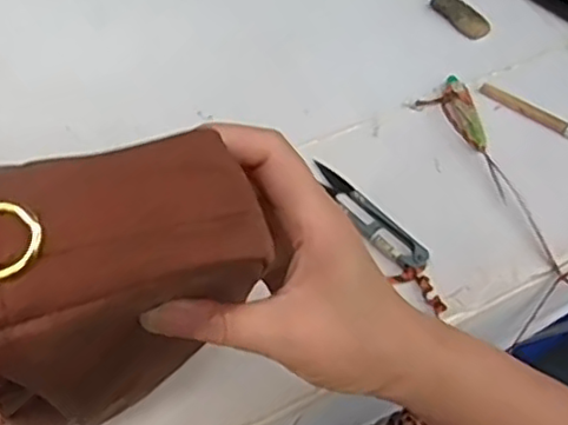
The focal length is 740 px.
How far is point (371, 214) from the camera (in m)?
0.464
